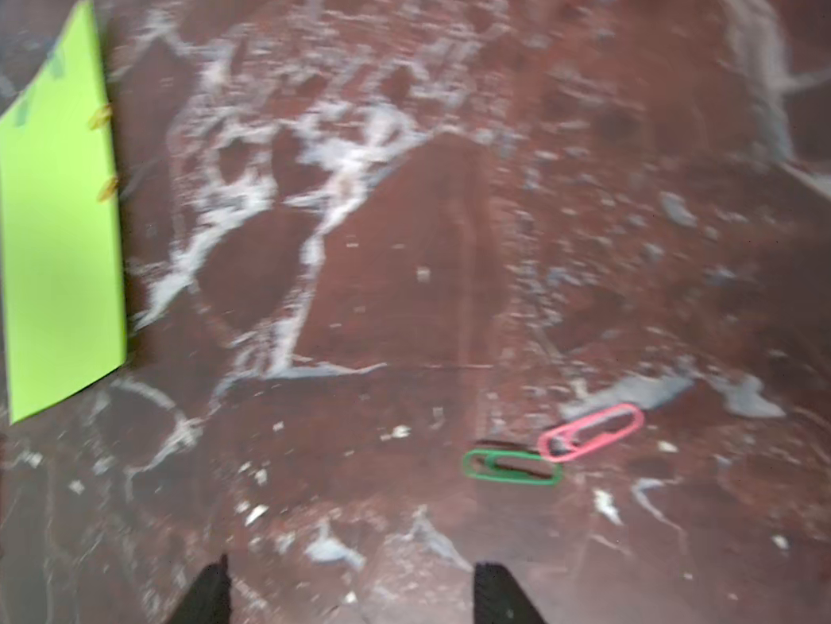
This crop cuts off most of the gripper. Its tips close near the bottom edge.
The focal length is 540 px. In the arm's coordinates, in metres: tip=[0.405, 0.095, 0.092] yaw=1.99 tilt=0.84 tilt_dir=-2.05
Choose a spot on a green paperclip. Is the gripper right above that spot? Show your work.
Green paperclip: pixel (511, 467)
Going straight down, the gripper lands at: (505, 506)
Offset right in the image: about 0.002 m
Offset up in the image: about 0.011 m
Image right, in the arm's axes = (cos(yaw), sin(yaw)) = (cos(1.99), sin(1.99)) = (-0.407, 0.913)
Image up, in the arm's axes = (-sin(yaw), cos(yaw)) = (-0.913, -0.407)
Move = offset right * image right + offset up * image up = 0.002 * (-0.407, 0.913) + 0.011 * (-0.913, -0.407) = (-0.011, -0.003) m
Goal = tip + move = (0.405, 0.095) + (-0.011, -0.003) = (0.394, 0.092) m
Length of the move = sqrt((-0.011)^2 + (-0.003)^2) = 0.011 m
Lined up (within 0.02 m)? 0.011 < 0.02, so yes
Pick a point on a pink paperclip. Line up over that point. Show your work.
Pink paperclip: pixel (593, 432)
Going straight down, the gripper lands at: (505, 506)
Offset right in the image: about 0.025 m
Offset up in the image: about 0.023 m
Image right, in the arm's axes = (cos(yaw), sin(yaw)) = (cos(1.99), sin(1.99)) = (-0.407, 0.913)
Image up, in the arm's axes = (-sin(yaw), cos(yaw)) = (-0.913, -0.407)
Move = offset right * image right + offset up * image up = 0.025 * (-0.407, 0.913) + 0.023 * (-0.913, -0.407) = (-0.031, 0.013) m
Goal = tip + move = (0.405, 0.095) + (-0.031, 0.013) = (0.374, 0.108) m
Length of the move = sqrt((-0.031)^2 + 0.013^2) = 0.034 m
Already lined up (within 0.02 m)? 0.034 >= 0.02, so no
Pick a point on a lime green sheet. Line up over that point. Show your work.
Lime green sheet: pixel (60, 247)
Going straight down, the gripper lands at: (505, 506)
Offset right in the image: about -0.274 m
Offset up in the image: about 0.108 m
Image right, in the arm's axes = (cos(yaw), sin(yaw)) = (cos(1.99), sin(1.99)) = (-0.407, 0.913)
Image up, in the arm's axes = (-sin(yaw), cos(yaw)) = (-0.913, -0.407)
Move = offset right * image right + offset up * image up = -0.274 * (-0.407, 0.913) + 0.108 * (-0.913, -0.407) = (0.013, -0.294) m
Goal = tip + move = (0.405, 0.095) + (0.013, -0.294) = (0.418, -0.199) m
Length of the move = sqrt(0.013^2 + (-0.294)^2) = 0.294 m
Already lined up (within 0.02 m)? 0.294 >= 0.02, so no
